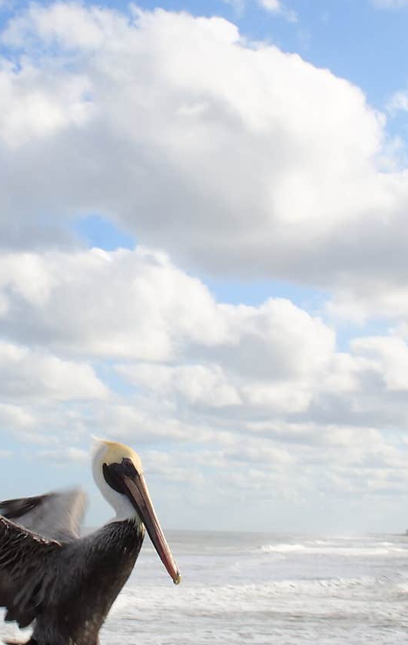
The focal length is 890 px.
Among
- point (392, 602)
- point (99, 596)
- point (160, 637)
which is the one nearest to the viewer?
point (99, 596)

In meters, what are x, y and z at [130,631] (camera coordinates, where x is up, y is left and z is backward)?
(-4.48, 1.07, -12.76)

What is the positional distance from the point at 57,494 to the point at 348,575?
24801mm

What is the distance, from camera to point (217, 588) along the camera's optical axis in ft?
68.9

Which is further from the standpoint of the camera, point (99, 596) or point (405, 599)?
point (405, 599)

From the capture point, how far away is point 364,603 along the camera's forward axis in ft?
61.0

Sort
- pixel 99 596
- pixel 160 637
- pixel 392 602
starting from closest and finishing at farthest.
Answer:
1. pixel 99 596
2. pixel 160 637
3. pixel 392 602

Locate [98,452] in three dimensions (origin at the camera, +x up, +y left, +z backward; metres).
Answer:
(-0.39, 0.31, -2.59)

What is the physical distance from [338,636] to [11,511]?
32.9ft

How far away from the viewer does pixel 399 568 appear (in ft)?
105

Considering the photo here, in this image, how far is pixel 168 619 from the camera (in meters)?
14.5

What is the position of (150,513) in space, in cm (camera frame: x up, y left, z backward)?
(-52, 15, -240)

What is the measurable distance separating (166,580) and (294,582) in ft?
13.6

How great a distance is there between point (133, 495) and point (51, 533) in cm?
108

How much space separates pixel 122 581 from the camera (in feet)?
7.91

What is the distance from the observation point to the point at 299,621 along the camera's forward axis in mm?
14884

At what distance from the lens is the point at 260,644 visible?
1209cm

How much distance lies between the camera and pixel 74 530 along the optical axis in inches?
157

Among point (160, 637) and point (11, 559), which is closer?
point (11, 559)

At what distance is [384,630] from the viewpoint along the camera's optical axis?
556 inches

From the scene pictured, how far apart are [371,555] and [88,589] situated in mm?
43563

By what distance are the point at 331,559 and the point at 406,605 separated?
2194cm

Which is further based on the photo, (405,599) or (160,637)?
(405,599)
